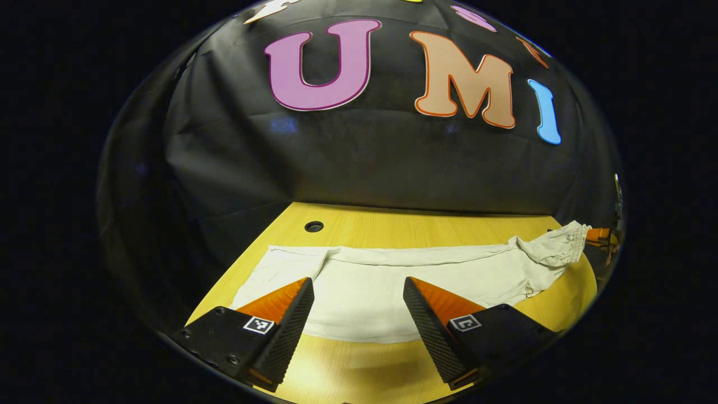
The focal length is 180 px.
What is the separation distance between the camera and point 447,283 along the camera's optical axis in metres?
0.26

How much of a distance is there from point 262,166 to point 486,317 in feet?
1.64

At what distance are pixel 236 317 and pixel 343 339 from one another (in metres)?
0.19

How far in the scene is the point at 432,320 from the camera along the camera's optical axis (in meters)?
0.07

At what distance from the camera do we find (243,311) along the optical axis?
74 mm

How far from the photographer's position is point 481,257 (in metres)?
0.29

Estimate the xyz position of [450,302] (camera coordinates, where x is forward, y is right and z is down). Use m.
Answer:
(0.089, 0.060, 0.072)

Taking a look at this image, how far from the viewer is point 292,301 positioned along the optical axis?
0.10m

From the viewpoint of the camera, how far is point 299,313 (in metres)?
0.10

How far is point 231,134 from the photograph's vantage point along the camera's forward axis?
0.33m

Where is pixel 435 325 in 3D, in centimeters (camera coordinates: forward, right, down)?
(6.9, 4.1, 7.4)

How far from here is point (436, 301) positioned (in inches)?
3.71

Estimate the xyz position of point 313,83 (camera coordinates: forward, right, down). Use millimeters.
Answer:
(253, -83, -255)

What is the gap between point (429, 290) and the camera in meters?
0.11
